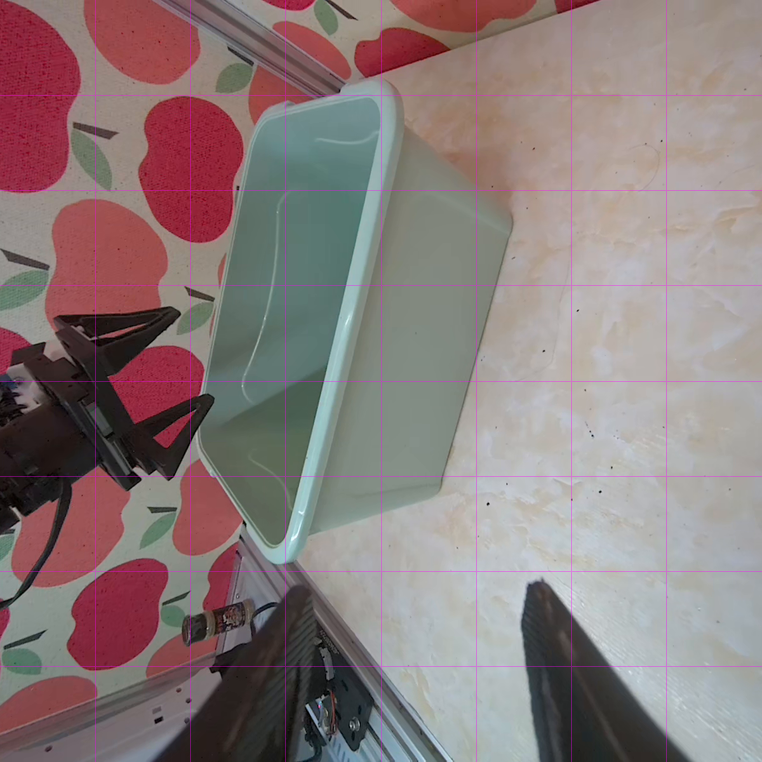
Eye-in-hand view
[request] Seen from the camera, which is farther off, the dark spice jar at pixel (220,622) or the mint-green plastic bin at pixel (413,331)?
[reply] the dark spice jar
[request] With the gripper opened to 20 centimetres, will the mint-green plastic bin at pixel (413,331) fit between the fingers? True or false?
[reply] false
